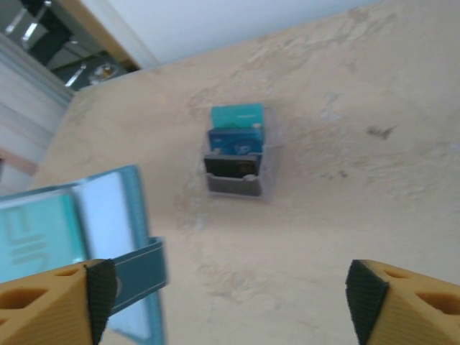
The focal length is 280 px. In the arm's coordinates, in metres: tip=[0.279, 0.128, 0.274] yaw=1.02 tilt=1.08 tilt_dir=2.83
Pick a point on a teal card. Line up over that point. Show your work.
Teal card: at (32, 233)
Spot straight below the gripper: (336, 324)
Error right in the picture ≈ -0.151 m
Error up in the picture ≈ 0.041 m
Picture right, in the arm's axes = (cos(yaw), sin(yaw)) = (cos(1.02), sin(1.02)) = (0.523, 0.852)
Picture up, in the arm's axes = (-sin(yaw), cos(yaw)) = (-0.852, 0.523)
Move = error right * picture right + error up * picture up = -0.151 * (0.523, 0.852) + 0.041 * (-0.852, 0.523) = (-0.114, -0.107) m
Goal = tip + move = (0.279, 0.128) + (-0.114, -0.107) = (0.165, 0.021) m
Distance to move = sqrt((-0.114)^2 + (-0.107)^2) = 0.156 m
Lined up before moving (within 0.02 m)? 0.156 >= 0.02, so no
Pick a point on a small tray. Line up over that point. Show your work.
Small tray: at (233, 185)
Spot straight below the gripper: (336, 324)
Error right in the picture ≈ -0.104 m
Error up in the picture ≈ 0.177 m
Picture right, in the arm's axes = (cos(yaw), sin(yaw)) = (cos(1.02), sin(1.02)) = (0.523, 0.852)
Picture up, in the arm's axes = (-sin(yaw), cos(yaw)) = (-0.852, 0.523)
Move = error right * picture right + error up * picture up = -0.104 * (0.523, 0.852) + 0.177 * (-0.852, 0.523) = (-0.205, 0.004) m
Goal = tip + move = (0.279, 0.128) + (-0.205, 0.004) = (0.074, 0.132) m
Distance to move = sqrt((-0.205)^2 + 0.004^2) = 0.205 m
Lined up before moving (within 0.02 m)? 0.205 >= 0.02, so no
